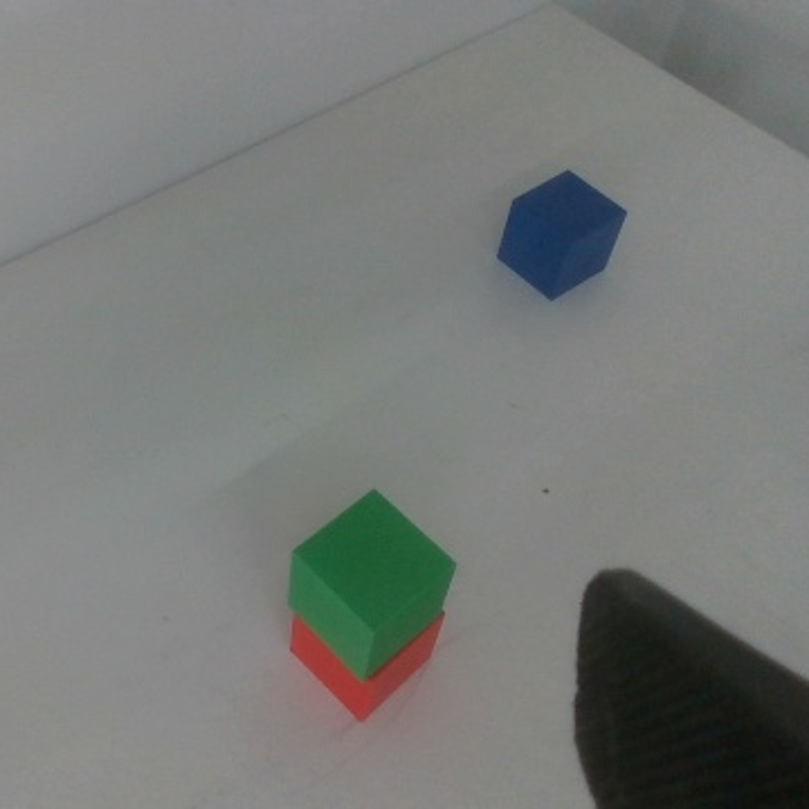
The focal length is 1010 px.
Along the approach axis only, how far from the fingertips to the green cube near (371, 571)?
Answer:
25.1 cm.
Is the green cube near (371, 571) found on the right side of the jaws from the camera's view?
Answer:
Yes.
